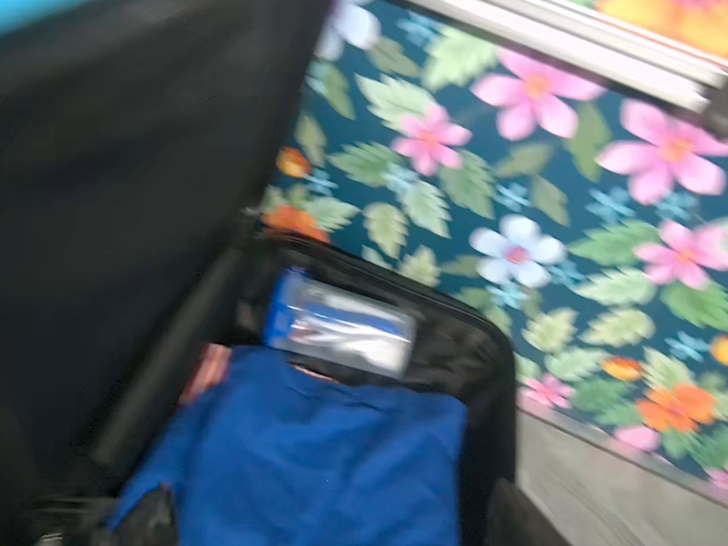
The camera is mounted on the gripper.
[request] Is the spot at column 658, row 10 farther from the camera than the folded blue cloth at column 318, row 491?
A. No B. Yes
[reply] A
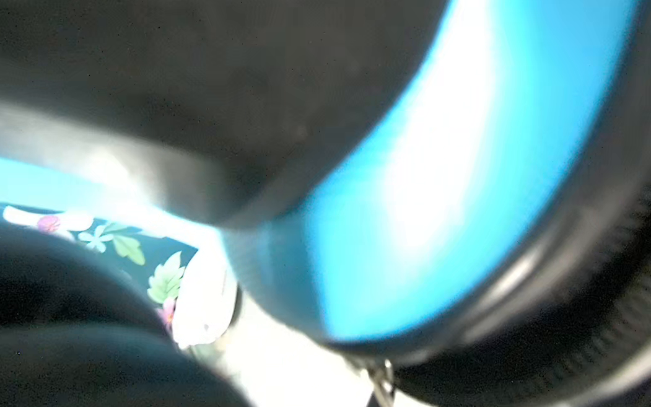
[request] Is the spot at column 217, row 316 farther from the camera than the spot at column 310, row 394?
A. No B. Yes
[reply] B
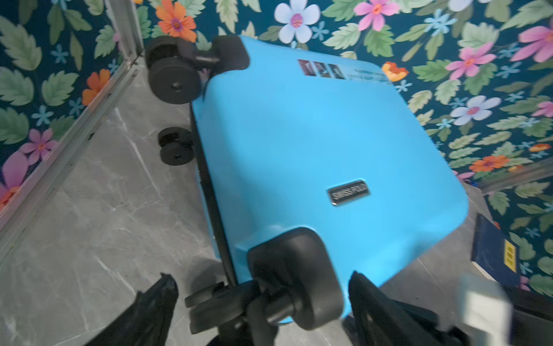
[request] Is the spot at column 159, row 74 farther from the camera than the wheel at column 299, row 270?
A. No B. Yes
[reply] B
